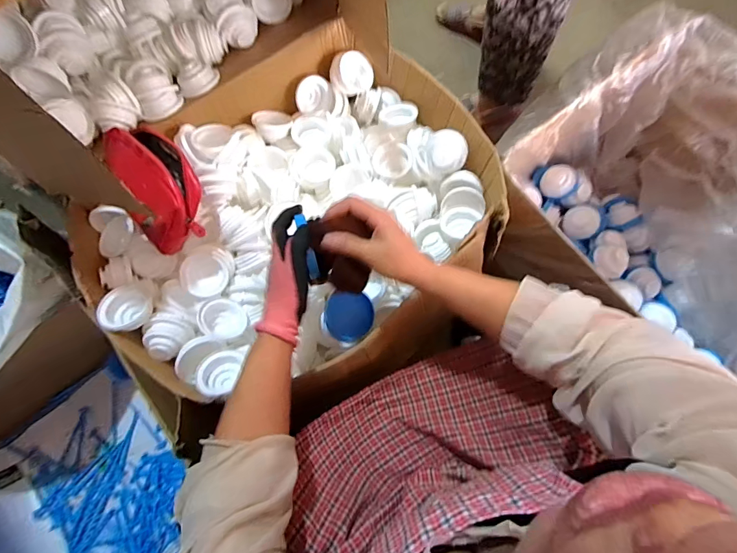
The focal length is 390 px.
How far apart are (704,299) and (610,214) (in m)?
0.245

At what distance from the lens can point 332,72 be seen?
0.735m

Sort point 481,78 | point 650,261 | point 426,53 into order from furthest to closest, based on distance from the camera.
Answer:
point 426,53 → point 481,78 → point 650,261

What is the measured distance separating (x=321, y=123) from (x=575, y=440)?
2.146 feet

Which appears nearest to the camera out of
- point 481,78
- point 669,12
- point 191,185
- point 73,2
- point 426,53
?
point 191,185

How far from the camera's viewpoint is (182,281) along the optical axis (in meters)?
0.614

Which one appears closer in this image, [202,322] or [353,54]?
[202,322]

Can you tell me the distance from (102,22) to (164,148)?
0.814ft

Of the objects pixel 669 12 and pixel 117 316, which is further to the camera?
pixel 669 12

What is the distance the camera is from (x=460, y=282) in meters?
0.423

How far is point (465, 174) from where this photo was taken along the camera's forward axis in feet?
2.226

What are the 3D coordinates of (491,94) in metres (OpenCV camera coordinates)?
(0.326, -0.482, 1.020)

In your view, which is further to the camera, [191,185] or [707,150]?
[707,150]

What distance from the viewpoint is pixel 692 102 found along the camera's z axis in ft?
2.322

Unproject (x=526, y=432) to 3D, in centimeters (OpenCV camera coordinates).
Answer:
(19.6, 19.3, 48.5)

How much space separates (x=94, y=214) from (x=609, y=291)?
0.831m

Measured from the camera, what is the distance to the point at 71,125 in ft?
2.027

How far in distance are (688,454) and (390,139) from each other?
2.067 feet

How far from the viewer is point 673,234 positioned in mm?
769

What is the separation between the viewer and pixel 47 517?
0.736 meters

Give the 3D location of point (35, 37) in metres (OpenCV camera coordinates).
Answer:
(-0.525, -0.376, 0.603)

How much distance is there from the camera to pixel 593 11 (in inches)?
46.72

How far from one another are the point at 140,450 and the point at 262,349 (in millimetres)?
603
